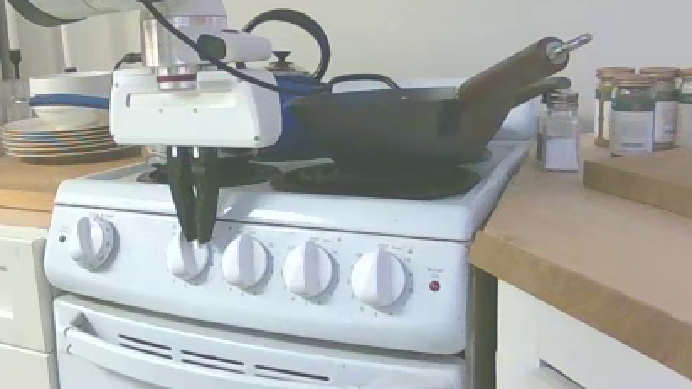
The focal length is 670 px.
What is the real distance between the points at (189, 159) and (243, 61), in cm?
12.1
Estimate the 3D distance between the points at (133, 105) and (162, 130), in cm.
4.9
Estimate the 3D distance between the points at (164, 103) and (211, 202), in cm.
11.1
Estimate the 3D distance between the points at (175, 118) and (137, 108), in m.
0.054
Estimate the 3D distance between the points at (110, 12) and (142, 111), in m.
0.129
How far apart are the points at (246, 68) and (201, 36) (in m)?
0.052
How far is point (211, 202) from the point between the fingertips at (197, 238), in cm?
4.0
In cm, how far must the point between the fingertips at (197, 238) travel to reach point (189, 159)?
8.4
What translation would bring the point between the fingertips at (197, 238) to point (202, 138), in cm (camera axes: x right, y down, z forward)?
0.9, -10.2, -3.9
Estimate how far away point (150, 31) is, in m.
0.632
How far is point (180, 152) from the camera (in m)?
0.668
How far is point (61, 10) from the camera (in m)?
0.596
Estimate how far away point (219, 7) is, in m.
0.643
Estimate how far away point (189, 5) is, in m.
0.621
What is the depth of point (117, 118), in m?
0.706
